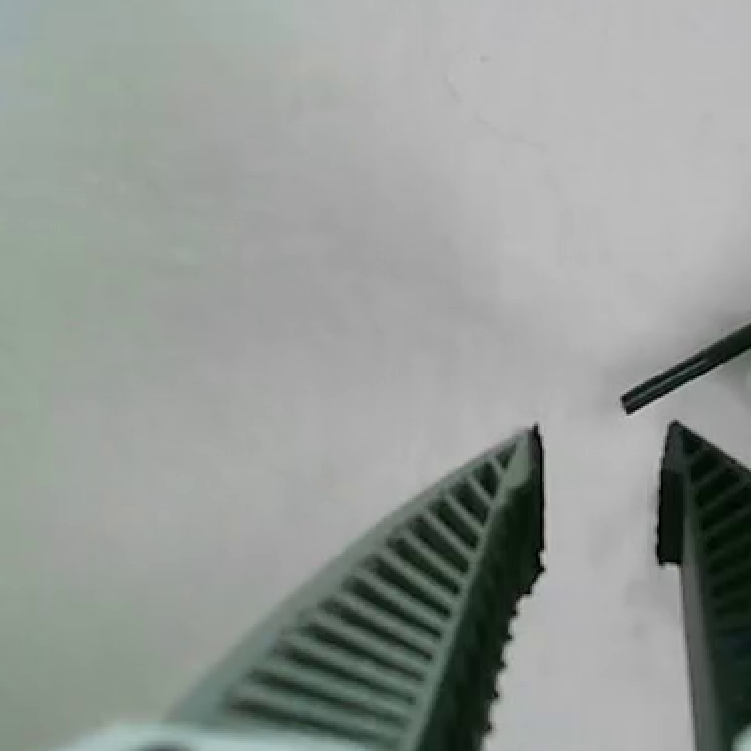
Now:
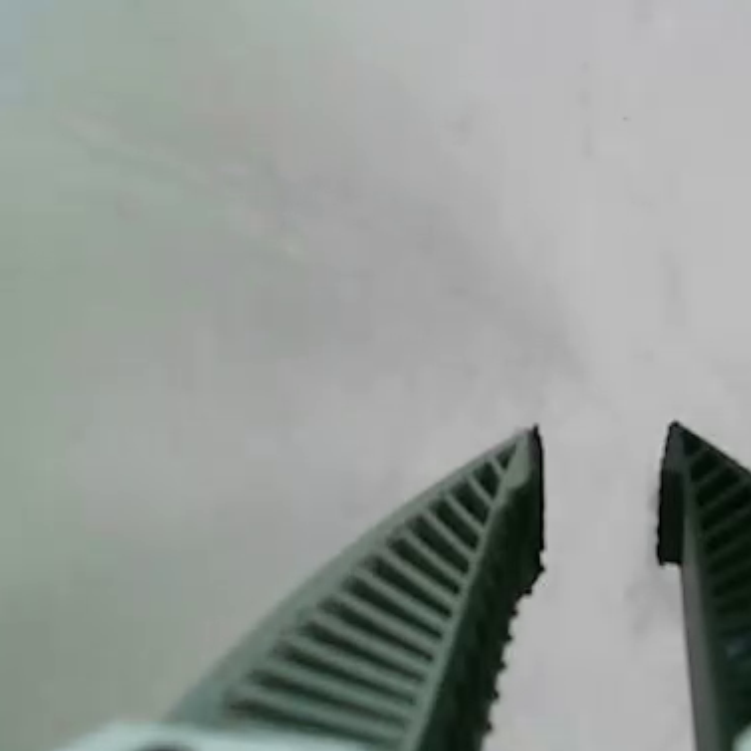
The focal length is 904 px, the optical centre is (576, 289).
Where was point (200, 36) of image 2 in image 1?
[82, 57]
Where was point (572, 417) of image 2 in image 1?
[506, 364]
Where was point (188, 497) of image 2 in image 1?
[160, 496]
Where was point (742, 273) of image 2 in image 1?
[648, 199]
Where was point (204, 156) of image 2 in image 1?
[109, 173]
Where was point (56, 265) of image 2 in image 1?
out of view
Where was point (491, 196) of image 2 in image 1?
[391, 164]
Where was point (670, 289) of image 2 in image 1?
[580, 226]
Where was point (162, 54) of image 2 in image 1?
[50, 81]
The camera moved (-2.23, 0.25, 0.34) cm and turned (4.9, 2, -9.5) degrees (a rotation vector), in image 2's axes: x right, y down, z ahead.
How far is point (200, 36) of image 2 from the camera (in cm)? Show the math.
Same point in image 1: (82, 57)
Lens distortion: small
Corrected for the turn = (82, 57) rotated by (-4.9, -2, 9.5) degrees = (91, 54)
Disparity in x = 91 - 200 = -109 px
Pixels from centre = 91 - 576 = -485 px
Depth = (focal length * move right - pixels from centre * move ahead) / disparity = (904 * (-2.23) - (-485) * 0.34) / (-109) = (-2015.92 - (-164.9)) / (-109) = -1851.02 / (-109) = 17.0 cm
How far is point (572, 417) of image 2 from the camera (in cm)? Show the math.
Same point in image 1: (506, 364)
Lens distortion: small
Corrected for the turn = (506, 364) rotated by (-4.9, -2, 9.5) degrees = (455, 427)
Disparity in x = 455 - 572 = -117 px
Pixels from centre = 455 - 576 = -121 px
Depth = (focal length * move right - pixels from centre * move ahead) / disparity = (904 * (-2.23) - (-121) * 0.34) / (-117) = (-2015.92 - (-41.14)) / (-117) = -1974.78 / (-117) = 16.9 cm
